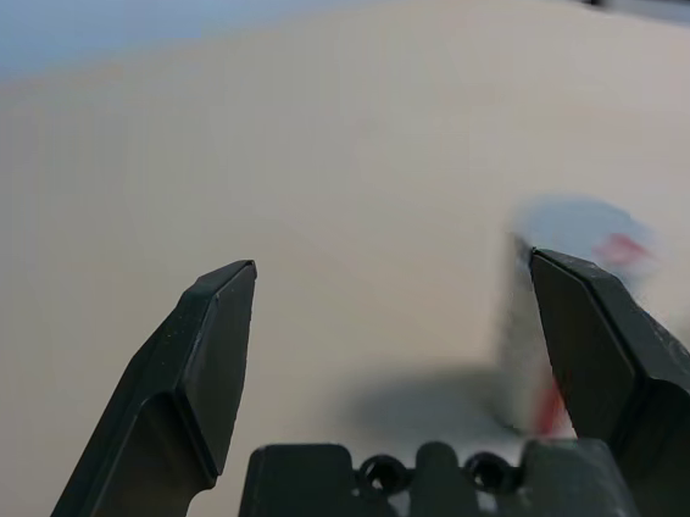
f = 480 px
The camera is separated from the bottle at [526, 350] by 0.192 m.
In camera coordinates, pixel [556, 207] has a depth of 0.187 m.
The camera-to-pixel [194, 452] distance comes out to 0.088 m.
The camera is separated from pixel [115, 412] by 0.076 m.
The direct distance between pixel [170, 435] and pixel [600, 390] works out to 0.078 m.
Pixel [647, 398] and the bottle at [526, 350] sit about 0.118 m from each other.
